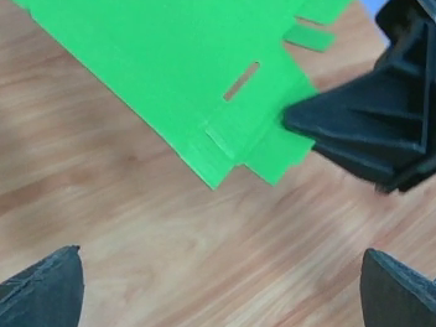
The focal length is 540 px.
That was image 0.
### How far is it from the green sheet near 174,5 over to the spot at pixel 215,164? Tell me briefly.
Just about 9.0 cm.

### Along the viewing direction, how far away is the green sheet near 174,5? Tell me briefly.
Roughly 29.6 cm.

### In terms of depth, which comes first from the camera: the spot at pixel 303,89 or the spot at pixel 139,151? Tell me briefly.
Closer: the spot at pixel 303,89

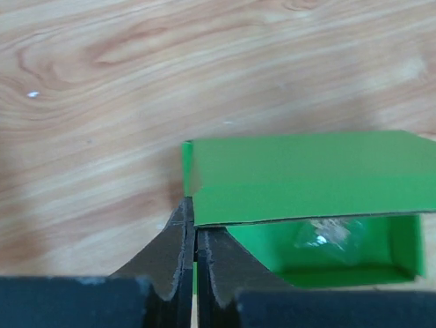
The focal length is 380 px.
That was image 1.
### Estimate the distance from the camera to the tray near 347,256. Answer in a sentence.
The depth is 23.2 cm.

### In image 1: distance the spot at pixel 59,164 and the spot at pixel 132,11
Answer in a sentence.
It comes to 10.3 cm.

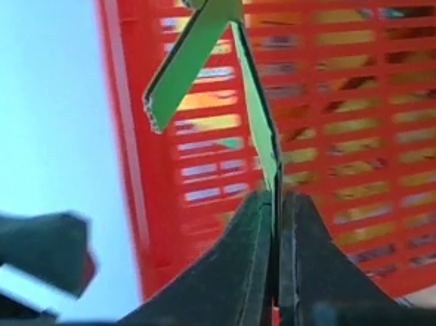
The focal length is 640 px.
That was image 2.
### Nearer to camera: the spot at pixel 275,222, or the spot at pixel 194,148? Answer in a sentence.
The spot at pixel 275,222 is closer to the camera.

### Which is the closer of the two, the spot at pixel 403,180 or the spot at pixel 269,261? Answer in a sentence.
The spot at pixel 269,261 is closer.

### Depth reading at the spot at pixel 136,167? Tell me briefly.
Approximately 38.9 cm.

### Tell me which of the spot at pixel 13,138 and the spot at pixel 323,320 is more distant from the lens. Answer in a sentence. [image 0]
The spot at pixel 323,320, it's more distant.

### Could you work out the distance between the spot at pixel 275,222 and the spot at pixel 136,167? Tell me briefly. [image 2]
Roughly 27.9 cm in a straight line.

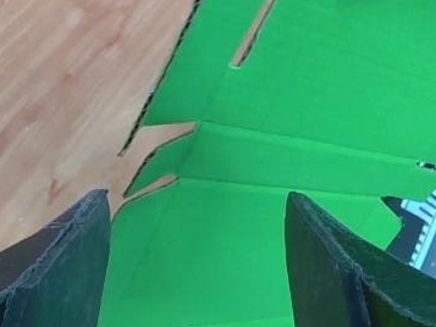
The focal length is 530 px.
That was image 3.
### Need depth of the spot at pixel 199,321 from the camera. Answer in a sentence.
The spot at pixel 199,321 sits about 23.3 cm away.

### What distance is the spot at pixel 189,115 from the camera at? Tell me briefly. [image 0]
Around 28.1 cm.

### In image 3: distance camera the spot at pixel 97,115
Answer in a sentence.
It's 49.4 cm away.

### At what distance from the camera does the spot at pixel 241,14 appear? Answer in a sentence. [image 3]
I'd say 14.3 cm.

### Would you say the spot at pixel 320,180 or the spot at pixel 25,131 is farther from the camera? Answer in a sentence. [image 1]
It's the spot at pixel 25,131.

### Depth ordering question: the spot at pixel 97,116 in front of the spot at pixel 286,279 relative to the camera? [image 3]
No

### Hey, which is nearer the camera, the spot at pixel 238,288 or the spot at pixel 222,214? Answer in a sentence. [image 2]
Pretty sure it's the spot at pixel 238,288.

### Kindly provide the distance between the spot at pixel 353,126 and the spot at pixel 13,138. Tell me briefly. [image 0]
~26.2 cm

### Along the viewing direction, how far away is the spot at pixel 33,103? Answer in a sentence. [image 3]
Its depth is about 48.0 cm.

